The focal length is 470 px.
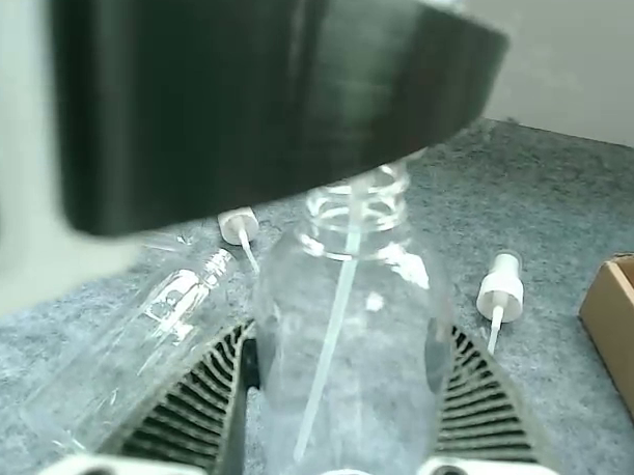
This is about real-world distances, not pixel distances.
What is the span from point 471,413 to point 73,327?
0.222 metres

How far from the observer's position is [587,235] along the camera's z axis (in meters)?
0.309

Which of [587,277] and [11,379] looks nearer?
[11,379]

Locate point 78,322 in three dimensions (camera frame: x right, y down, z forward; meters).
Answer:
(-0.125, 0.044, 0.250)

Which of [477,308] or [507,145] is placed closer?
[477,308]

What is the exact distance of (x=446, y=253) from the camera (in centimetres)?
29.4

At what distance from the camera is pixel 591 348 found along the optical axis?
24.2cm

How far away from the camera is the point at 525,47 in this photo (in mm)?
382

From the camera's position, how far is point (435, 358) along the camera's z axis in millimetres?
98

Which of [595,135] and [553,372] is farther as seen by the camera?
[595,135]

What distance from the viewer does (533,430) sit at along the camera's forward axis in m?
0.084

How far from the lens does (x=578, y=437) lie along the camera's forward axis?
20.7 centimetres

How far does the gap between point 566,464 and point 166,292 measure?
21.4 cm

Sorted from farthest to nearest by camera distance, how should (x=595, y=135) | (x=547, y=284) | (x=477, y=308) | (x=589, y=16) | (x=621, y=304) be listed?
(x=595, y=135)
(x=589, y=16)
(x=547, y=284)
(x=477, y=308)
(x=621, y=304)

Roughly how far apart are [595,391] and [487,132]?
0.820 feet

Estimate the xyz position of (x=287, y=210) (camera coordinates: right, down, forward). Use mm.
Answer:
(-20, -19, 323)

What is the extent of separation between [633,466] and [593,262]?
13.0 centimetres

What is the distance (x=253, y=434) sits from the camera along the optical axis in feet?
0.663

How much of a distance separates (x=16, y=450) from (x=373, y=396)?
17.9cm

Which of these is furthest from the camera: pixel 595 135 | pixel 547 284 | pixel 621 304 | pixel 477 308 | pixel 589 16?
pixel 595 135

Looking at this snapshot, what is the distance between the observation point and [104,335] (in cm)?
24.4

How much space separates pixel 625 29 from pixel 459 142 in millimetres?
145

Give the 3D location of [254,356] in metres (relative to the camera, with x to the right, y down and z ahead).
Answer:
(-0.015, 0.029, 0.114)
